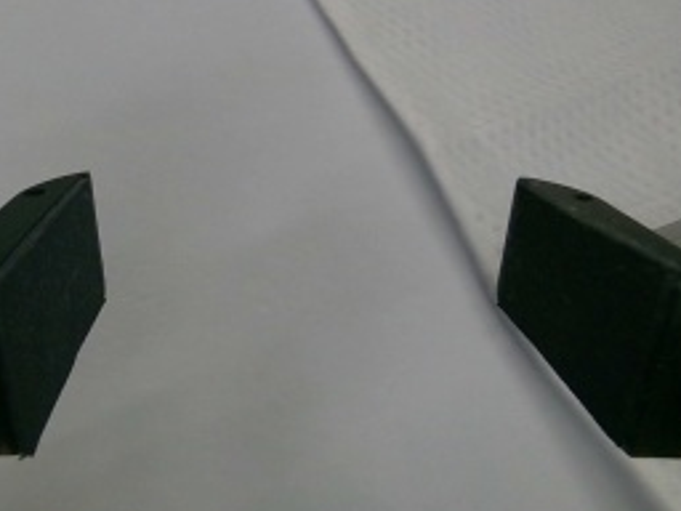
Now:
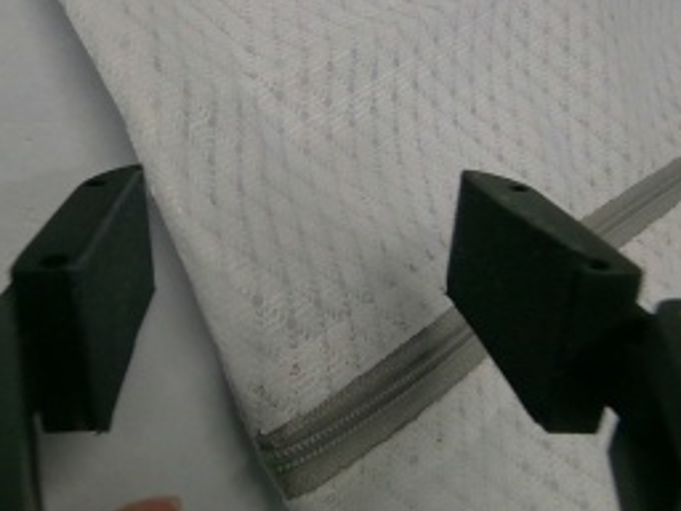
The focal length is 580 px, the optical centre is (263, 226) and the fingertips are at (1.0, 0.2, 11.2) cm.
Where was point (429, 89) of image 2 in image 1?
[567, 142]
